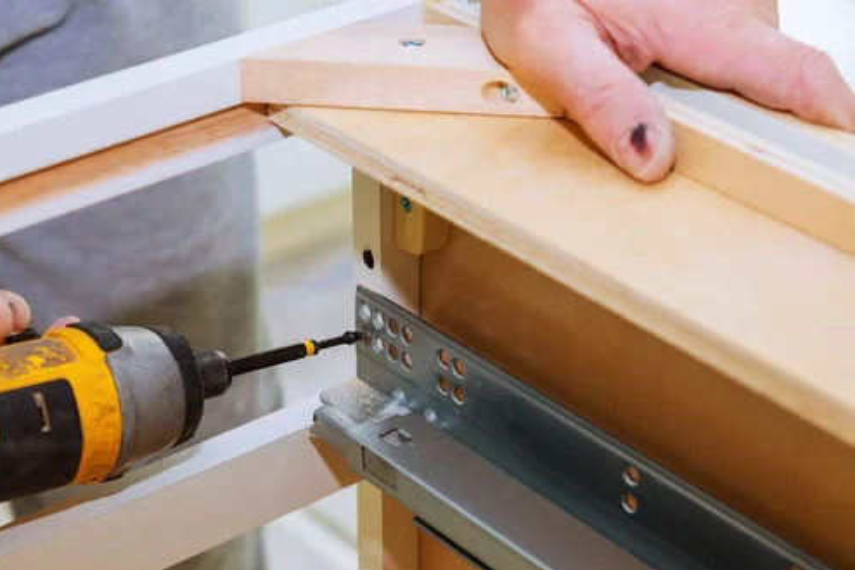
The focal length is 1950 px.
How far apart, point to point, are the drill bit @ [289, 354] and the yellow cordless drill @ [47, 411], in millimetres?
I get 138 millimetres.
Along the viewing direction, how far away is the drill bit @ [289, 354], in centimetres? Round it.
The camera is 86 centimetres from the drill bit @ [289, 354].
